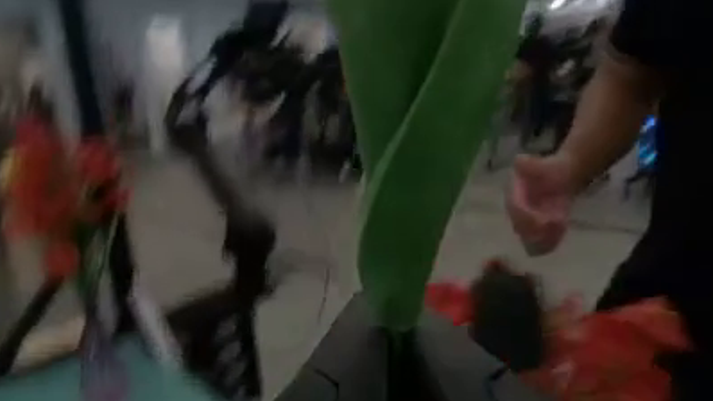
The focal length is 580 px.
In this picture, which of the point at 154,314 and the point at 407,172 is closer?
the point at 407,172

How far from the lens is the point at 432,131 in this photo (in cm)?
7.7

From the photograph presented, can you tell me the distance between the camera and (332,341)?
83 mm

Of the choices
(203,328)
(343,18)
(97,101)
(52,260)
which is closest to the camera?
(343,18)

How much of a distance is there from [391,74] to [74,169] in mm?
673

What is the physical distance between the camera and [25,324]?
2.652 feet

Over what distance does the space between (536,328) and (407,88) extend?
18.0cm

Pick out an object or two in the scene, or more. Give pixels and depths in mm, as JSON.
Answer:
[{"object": "green stem", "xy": [400, 255], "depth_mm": 82}, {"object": "vase", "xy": [103, 355], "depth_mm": 762}]

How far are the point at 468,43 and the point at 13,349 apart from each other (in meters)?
0.92

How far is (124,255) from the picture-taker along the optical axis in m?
0.89

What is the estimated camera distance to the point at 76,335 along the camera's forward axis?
93.2cm

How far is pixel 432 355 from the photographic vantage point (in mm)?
79

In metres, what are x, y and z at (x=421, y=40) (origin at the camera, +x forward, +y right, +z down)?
(0.075, 0.008, -0.020)

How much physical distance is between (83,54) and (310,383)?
0.85 metres

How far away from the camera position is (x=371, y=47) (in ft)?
0.25

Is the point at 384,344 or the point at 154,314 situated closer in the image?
the point at 384,344

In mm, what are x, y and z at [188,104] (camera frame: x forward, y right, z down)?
(1102, -319, -181)

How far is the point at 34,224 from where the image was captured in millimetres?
622
